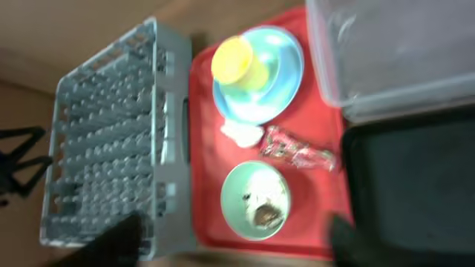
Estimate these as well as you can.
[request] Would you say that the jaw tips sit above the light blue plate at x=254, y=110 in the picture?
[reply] no
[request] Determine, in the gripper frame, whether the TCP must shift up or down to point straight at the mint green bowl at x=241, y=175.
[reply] down
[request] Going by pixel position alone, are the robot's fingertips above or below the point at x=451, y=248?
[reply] above
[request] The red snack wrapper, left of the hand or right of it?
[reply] right
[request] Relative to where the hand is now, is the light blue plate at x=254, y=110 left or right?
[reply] right
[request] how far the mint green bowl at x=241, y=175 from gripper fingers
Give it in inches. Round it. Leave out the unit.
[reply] 13
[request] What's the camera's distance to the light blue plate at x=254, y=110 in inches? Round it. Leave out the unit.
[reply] 18
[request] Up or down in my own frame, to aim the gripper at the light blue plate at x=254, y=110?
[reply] down
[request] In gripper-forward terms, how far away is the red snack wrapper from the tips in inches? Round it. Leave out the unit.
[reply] 11
